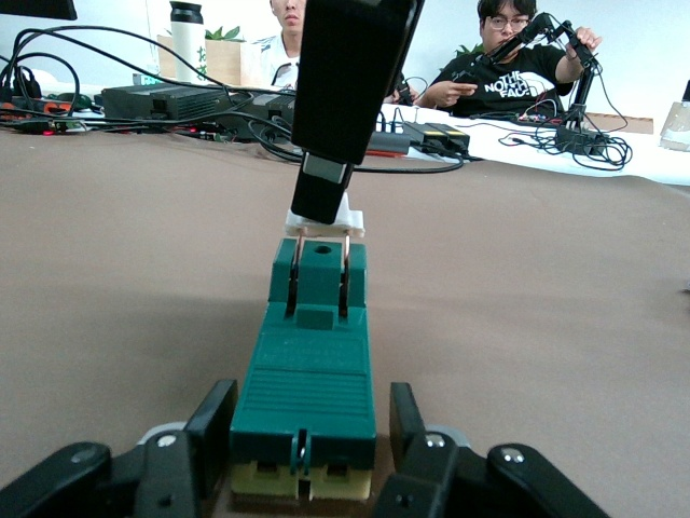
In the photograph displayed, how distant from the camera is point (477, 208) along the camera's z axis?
1.362ft

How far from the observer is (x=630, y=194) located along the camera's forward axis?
0.516 m

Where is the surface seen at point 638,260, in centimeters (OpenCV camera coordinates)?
(23.1, -0.2, 32.9)

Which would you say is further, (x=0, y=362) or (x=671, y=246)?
(x=671, y=246)

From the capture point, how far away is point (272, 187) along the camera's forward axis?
426 millimetres

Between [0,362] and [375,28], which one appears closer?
[375,28]

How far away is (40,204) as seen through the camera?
1.110 ft

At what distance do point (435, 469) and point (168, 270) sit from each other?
21.0 cm

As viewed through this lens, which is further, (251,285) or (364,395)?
(251,285)

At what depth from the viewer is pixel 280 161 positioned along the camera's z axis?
52.7 cm

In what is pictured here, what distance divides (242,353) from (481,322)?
5.12 inches

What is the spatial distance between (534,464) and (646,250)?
327 mm

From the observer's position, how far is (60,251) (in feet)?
0.882

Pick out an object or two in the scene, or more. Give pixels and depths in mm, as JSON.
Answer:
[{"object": "load switch", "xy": [307, 367], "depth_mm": 144}]

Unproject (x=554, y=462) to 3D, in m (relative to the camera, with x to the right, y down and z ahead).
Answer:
(0.076, 0.073, 0.152)

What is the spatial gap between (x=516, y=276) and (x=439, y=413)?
0.496ft

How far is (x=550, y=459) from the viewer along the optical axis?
0.153m

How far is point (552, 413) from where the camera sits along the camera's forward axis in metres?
0.174
